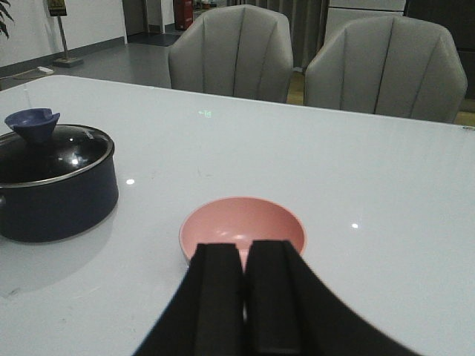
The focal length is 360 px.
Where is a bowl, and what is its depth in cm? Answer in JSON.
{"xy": [241, 226], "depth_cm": 44.2}
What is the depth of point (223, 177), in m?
0.599
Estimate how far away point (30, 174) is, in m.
0.423
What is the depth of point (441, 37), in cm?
111.2
